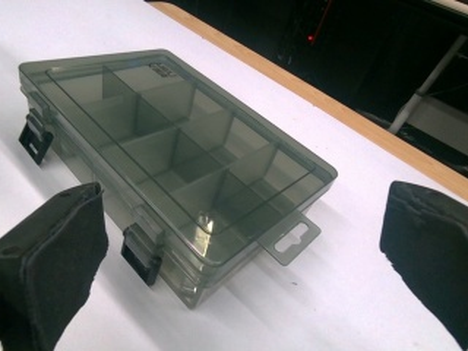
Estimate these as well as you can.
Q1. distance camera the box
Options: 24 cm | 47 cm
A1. 24 cm

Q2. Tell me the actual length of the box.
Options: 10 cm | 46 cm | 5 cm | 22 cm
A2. 22 cm

